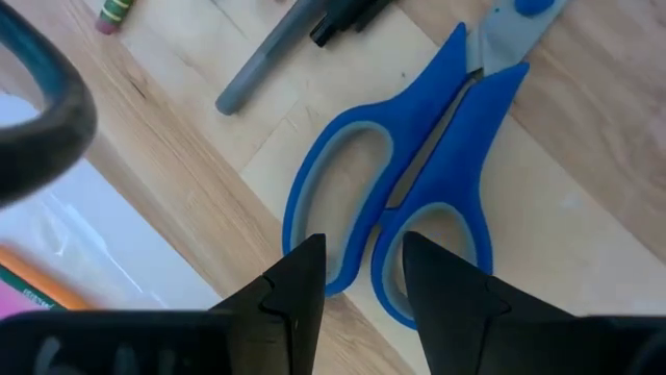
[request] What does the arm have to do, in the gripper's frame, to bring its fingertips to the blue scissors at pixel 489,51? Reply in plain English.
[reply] 3.5 cm right, 6.0 cm up and 0.9 cm forward to reach the blue scissors at pixel 489,51.
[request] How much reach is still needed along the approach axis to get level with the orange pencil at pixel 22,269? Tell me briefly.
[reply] I'd say 6.9 cm.
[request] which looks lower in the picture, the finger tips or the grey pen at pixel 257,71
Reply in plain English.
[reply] In the picture, the finger tips appear lower than the grey pen at pixel 257,71.
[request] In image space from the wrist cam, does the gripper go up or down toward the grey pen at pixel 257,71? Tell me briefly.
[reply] Direction: up.
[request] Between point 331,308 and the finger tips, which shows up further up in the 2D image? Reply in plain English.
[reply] In the 2D image, the finger tips appear further up.
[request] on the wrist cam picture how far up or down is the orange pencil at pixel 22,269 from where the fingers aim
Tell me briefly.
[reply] Offset is 5.3 cm down.
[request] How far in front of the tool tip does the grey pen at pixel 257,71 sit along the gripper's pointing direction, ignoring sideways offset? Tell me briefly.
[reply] Around 3.8 cm to go.
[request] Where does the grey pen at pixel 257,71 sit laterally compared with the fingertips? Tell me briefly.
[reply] I'd say 3.9 cm left.
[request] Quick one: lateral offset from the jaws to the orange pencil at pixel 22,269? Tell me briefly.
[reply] For the orange pencil at pixel 22,269: 19.2 cm left.
